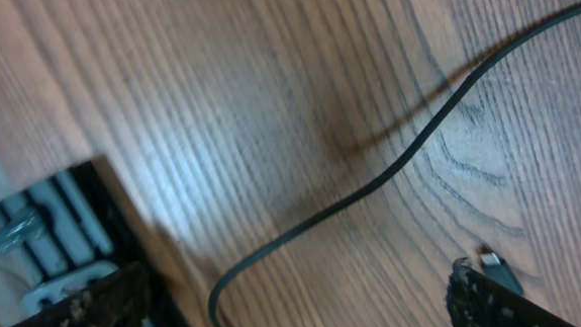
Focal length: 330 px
The segment joining the plug at pixel (493, 260) and the spot at (437, 306) has a length of 4.1 cm.
Looking through the camera, the spot at (330, 144) is about 17.0 cm away.
The plug at pixel (493, 260) is at a depth of 16.6 cm.
The spot at (68, 33) appears at a camera distance of 17.9 cm.
Of the spot at (548, 27) and the spot at (187, 240), the camera is closer to the spot at (548, 27).
Checking the spot at (437, 306) against the spot at (486, 95), the farther from the camera turns out to be the spot at (437, 306).
The depth at the spot at (253, 199) is 18.5 cm.
